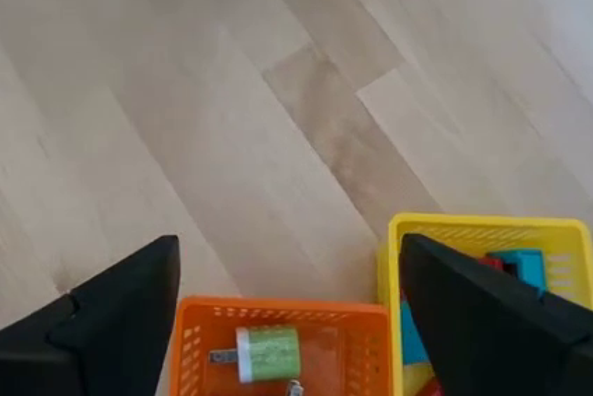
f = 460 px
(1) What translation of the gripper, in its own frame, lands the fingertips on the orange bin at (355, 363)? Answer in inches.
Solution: 1.9 inches to the right / 5.4 inches down / 4.5 inches forward
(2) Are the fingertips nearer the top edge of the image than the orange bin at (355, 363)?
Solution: yes
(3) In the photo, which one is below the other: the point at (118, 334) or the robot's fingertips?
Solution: the point at (118, 334)
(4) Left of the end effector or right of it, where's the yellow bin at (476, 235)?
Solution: right
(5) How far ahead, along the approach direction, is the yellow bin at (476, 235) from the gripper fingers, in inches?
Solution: roughly 5.3 inches
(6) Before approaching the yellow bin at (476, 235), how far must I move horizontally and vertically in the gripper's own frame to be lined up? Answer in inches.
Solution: 4.6 inches to the right / 2.6 inches down
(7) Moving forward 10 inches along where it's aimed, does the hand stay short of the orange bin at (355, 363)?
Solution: no
